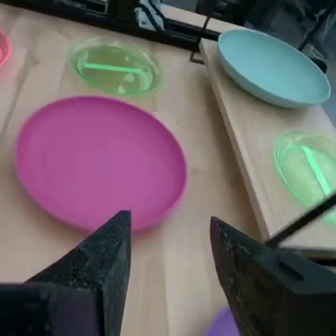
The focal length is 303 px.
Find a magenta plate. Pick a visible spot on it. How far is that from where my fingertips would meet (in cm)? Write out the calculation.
Where the fingertips would meet: at (166, 221), depth ≈ 10.9 cm
Magenta plate: at (101, 159), depth ≈ 35.6 cm
Forward = object depth - fingertip depth = 35.6 - 10.9 = 24.7 cm
Right of the fingertips ≈ -5.3 cm
Down from the fingertips ≈ -3.1 cm
Distance = √(forward² + right² + down²) = √(24.7² + (-5.3)² + (-3.1)²) = 25.5 cm
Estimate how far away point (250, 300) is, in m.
0.075
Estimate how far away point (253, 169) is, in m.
0.355
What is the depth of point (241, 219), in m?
0.364
